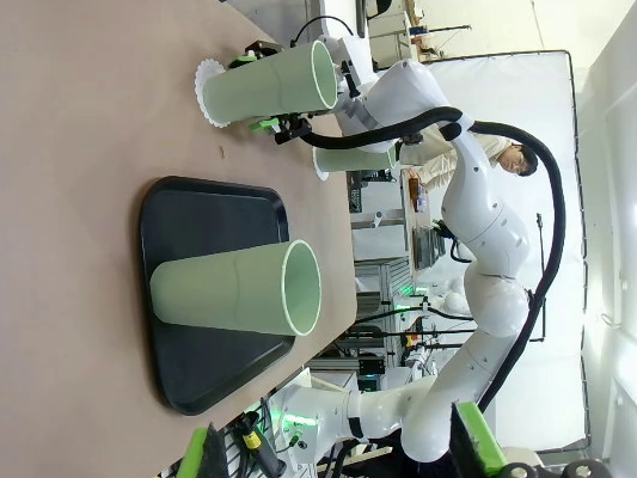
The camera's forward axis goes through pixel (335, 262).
- With axes x right, y down, z forward, give the vector in millimeters that goes from the camera to the cup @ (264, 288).
= [-61, 21, 353]
